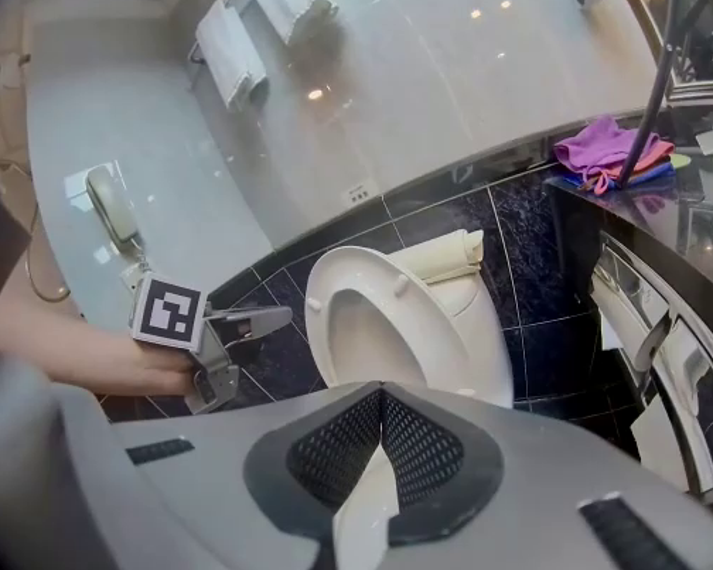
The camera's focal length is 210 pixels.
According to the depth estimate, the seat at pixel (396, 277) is 34.1 centimeters from the camera.
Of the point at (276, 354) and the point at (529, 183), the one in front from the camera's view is the point at (529, 183).
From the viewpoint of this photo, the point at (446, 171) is 38.6 centimeters away.
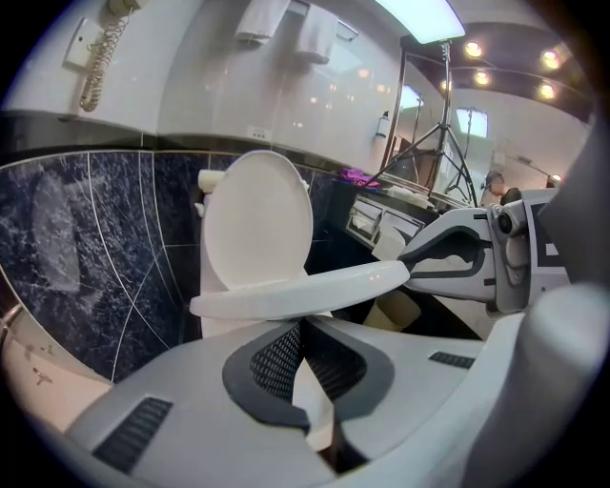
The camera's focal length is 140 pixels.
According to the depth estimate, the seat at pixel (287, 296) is 9.3 centimeters from the camera.
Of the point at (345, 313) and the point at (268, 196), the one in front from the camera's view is the point at (268, 196).
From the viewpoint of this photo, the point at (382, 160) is 79.6 centimeters away.
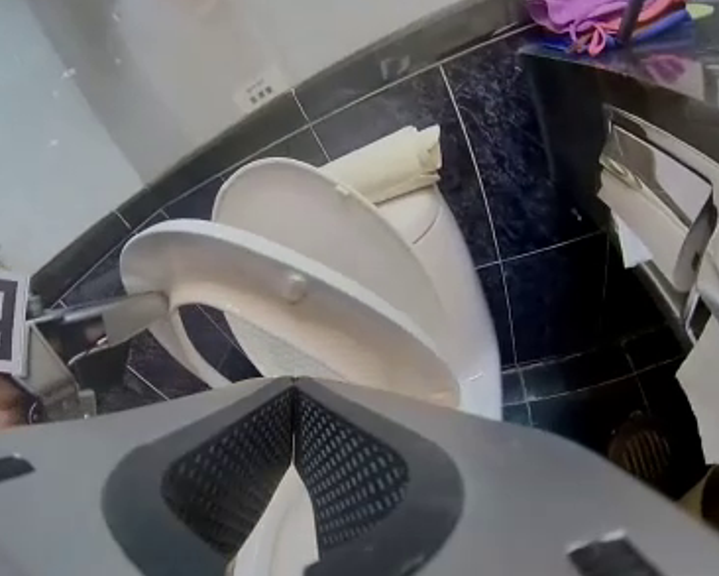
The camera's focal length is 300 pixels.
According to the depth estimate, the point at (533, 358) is 83.8 centimeters from the camera.
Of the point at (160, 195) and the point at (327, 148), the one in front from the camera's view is the point at (327, 148).
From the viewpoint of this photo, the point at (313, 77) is 39.3 centimeters away.
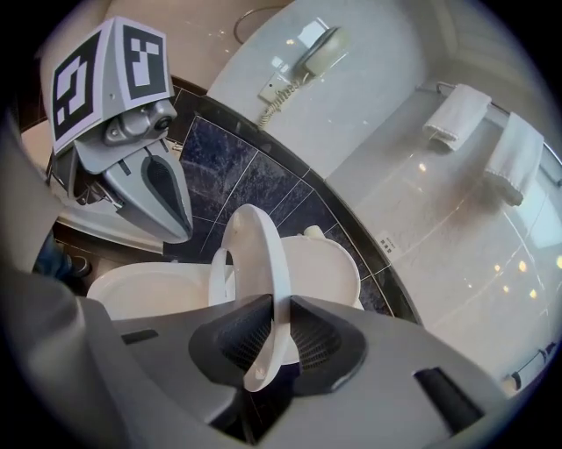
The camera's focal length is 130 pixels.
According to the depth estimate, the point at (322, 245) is 32.9 centimeters from the camera.
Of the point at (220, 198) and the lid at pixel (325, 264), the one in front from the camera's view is the lid at pixel (325, 264).
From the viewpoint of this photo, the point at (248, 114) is 32.6 centimeters away.
